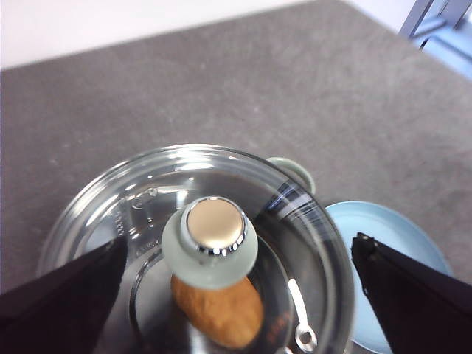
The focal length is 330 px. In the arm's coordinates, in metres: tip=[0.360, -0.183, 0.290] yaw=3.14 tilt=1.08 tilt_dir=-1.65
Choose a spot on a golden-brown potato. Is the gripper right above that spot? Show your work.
Golden-brown potato: pixel (221, 316)
Going straight down, the gripper lands: below the image
Gap right in the image ≈ 0.008 m
Gap up in the image ≈ 0.030 m
Image right, in the arm's axes = (cos(yaw), sin(yaw)) = (cos(3.14), sin(3.14)) = (-1.000, 0.002)
Image up, in the arm's axes = (-sin(yaw), cos(yaw)) = (-0.002, -1.000)
Move = gap right × image right + gap up × image up = 0.008 × (-1.000, 0.002) + 0.030 × (-0.002, -1.000) = (-0.008, -0.030) m
Goal = tip + move = (0.360, -0.183) + (-0.008, -0.030) = (0.352, -0.213) m
Length of the move = √((-0.008)² + (-0.030)²) = 0.031 m
Lined up (within 0.02 m)? 0.031 ≥ 0.02, so no
